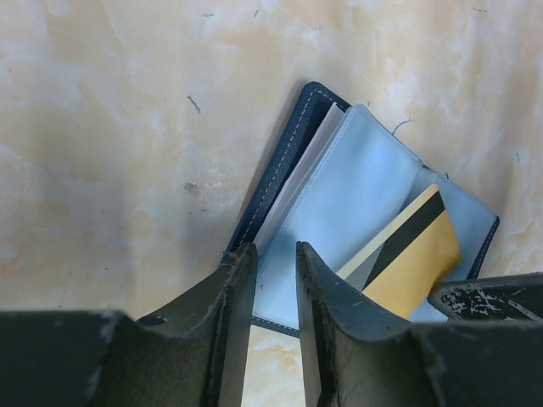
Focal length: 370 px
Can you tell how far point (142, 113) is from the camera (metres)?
~0.116 metres.
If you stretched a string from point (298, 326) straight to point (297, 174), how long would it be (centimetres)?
~6.3 centimetres.
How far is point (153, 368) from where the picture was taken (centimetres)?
~4.6 centimetres.
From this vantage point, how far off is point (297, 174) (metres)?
~0.141 metres.
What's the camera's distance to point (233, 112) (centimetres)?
~12.8 centimetres.
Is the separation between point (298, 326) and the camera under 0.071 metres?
No.
